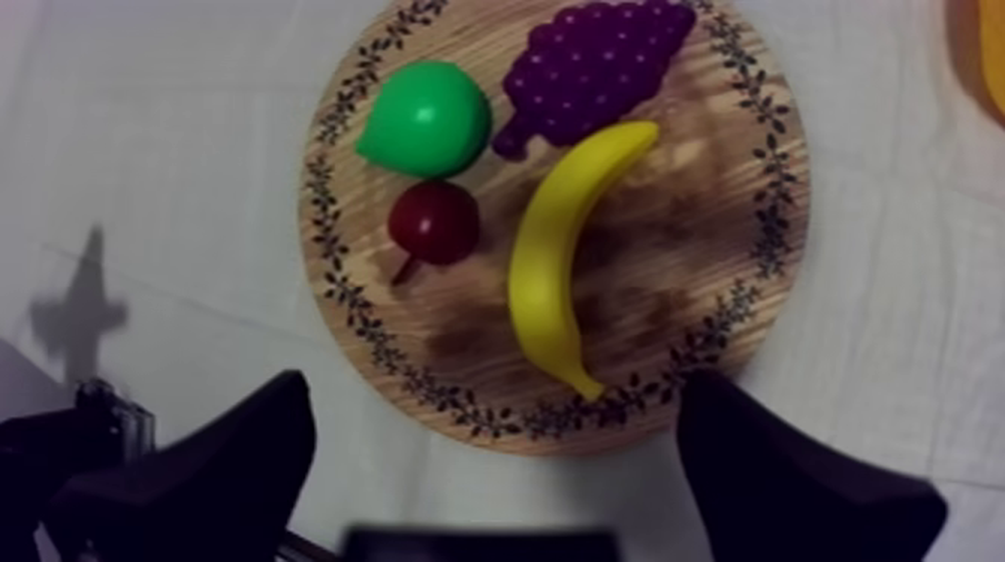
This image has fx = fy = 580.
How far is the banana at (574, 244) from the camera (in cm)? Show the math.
Real size ≈ 12.5 cm
Edges: (547, 372), (598, 132)
Size in the image = √((598 − 547)² + (372 − 132)²) = 245 px
Distance = focal length × real size ÷ size in the image = 580 × 12.5 ÷ 245 = 29.6 cm
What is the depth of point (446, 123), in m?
0.290
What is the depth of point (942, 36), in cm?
26.6
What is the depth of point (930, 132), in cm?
26.9
